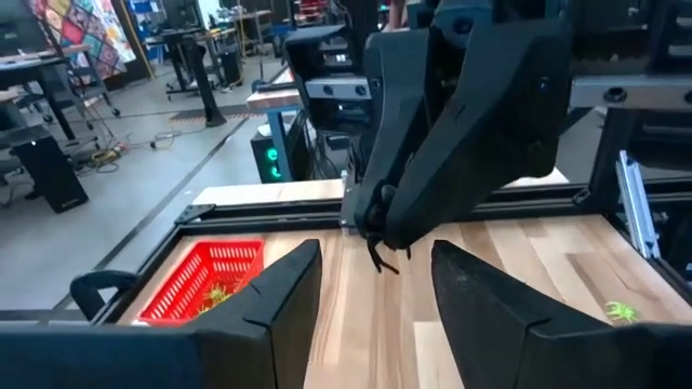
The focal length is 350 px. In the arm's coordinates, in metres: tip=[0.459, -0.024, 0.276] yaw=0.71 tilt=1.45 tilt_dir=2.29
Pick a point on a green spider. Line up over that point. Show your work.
Green spider: at (621, 312)
Where the gripper would land: (380, 258)
Gap right in the image ≈ 0.273 m
Gap up in the image ≈ 0.209 m, after correcting for the viewing angle (in raw pixels, the point is below the landing spot)
Image right, in the arm's axes = (cos(yaw), sin(yaw)) = (cos(0.71), sin(0.71)) = (0.758, 0.652)
Image up, in the arm's axes = (-sin(yaw), cos(yaw)) = (-0.652, 0.758)
Move = gap right · image right + gap up · image up = 0.273 · (0.758, 0.652) + 0.209 · (-0.652, 0.758) = (0.071, 0.336) m
Goal = tip + move = (0.459, -0.024) + (0.071, 0.336) = (0.530, 0.312) m
Length of the move = √(0.071² + 0.336²) = 0.343 m
Lined up to begin with (within 0.02 m)? 0.343 ≥ 0.02, so no
